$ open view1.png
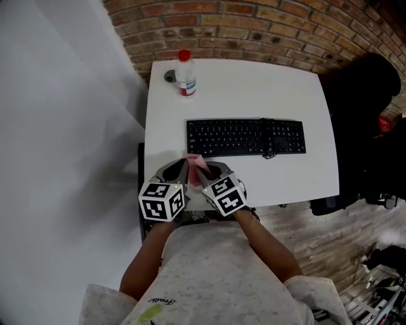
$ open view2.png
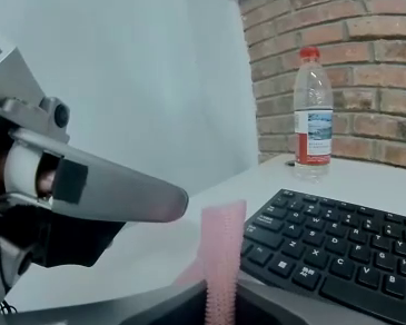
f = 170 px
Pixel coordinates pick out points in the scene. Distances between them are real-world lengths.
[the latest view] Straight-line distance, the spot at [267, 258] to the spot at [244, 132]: 49.0 cm.
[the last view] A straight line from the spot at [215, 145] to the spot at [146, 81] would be 24.7 cm long.
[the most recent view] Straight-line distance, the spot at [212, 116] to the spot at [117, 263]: 42.4 cm.
